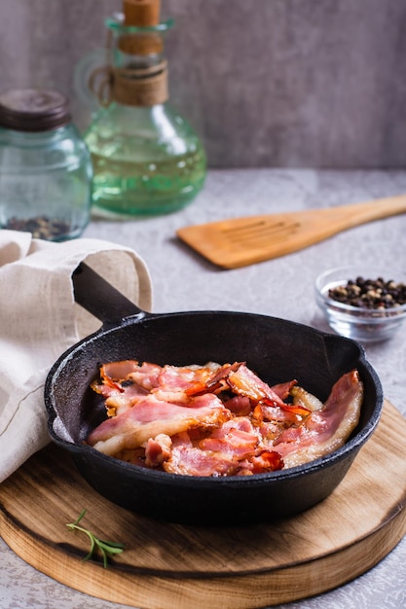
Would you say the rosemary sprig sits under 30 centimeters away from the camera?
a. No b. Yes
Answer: a. No
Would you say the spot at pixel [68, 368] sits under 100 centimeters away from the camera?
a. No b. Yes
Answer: b. Yes
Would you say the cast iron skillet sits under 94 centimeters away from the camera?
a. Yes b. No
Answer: a. Yes
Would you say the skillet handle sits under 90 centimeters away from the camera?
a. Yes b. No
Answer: a. Yes
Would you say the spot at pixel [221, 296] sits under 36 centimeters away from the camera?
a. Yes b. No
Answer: b. No
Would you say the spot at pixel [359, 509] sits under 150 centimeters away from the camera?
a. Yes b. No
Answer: a. Yes
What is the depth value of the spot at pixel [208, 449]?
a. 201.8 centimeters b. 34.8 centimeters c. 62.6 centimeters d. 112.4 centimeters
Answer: c. 62.6 centimeters
